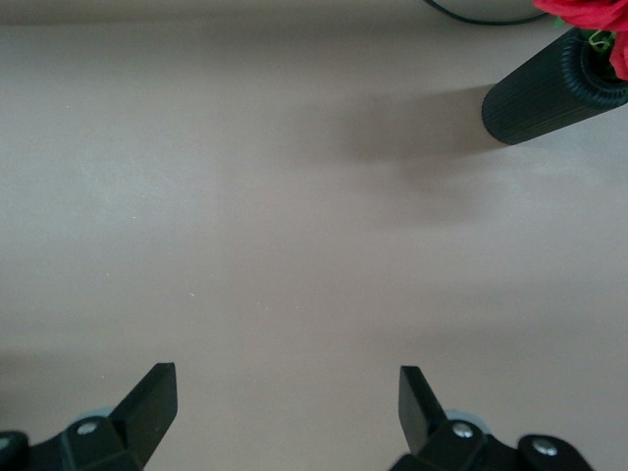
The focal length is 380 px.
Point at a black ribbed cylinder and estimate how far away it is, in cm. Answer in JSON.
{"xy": [554, 90], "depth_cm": 40.2}
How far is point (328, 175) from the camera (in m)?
0.564
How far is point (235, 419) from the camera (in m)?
0.583
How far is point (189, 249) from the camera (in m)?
0.568
